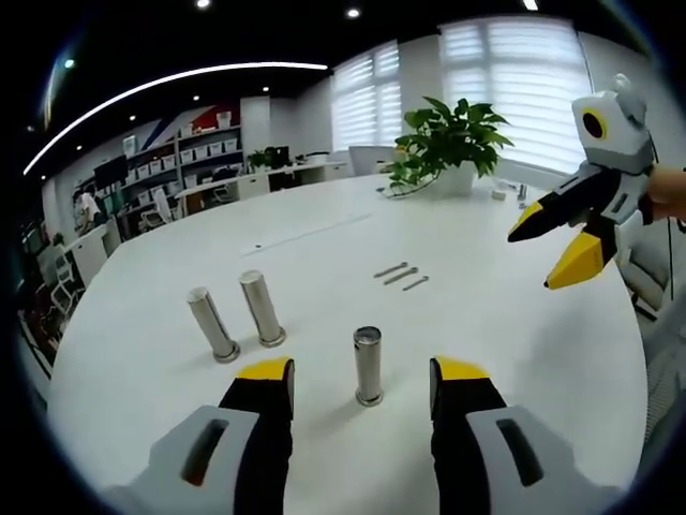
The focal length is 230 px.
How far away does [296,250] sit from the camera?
355 mm

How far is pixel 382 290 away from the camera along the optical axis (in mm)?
249

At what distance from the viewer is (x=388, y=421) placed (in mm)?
117

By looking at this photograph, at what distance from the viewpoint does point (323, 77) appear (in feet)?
12.25

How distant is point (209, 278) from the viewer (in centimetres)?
28.2

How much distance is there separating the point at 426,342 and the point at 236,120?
5846mm

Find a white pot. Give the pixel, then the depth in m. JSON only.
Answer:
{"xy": [459, 180], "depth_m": 0.695}

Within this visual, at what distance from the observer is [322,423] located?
11.7cm

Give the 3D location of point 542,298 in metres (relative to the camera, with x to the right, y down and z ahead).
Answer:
(0.228, 0.047, 0.206)

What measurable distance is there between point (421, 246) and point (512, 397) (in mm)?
265

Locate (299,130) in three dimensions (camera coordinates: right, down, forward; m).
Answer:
(-1.474, -3.358, 5.068)

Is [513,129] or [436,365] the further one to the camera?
[513,129]

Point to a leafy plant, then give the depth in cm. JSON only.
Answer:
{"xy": [445, 123], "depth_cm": 65.1}

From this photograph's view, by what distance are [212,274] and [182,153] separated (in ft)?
17.13

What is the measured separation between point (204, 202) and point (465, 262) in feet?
16.16

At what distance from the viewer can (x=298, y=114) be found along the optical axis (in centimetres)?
491.2

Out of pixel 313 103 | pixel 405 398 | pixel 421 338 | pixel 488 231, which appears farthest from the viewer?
pixel 313 103

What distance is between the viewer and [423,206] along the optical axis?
580 millimetres

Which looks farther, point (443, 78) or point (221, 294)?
point (443, 78)
